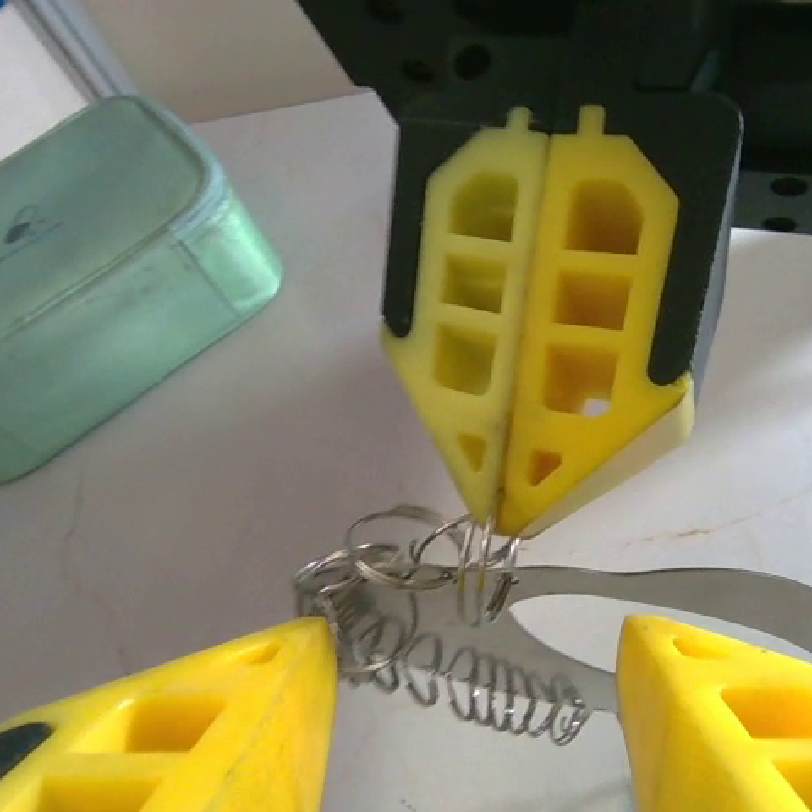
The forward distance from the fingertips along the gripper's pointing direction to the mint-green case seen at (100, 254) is 33.3 cm.
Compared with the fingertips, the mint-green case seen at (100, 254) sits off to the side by 22.7 cm to the left.
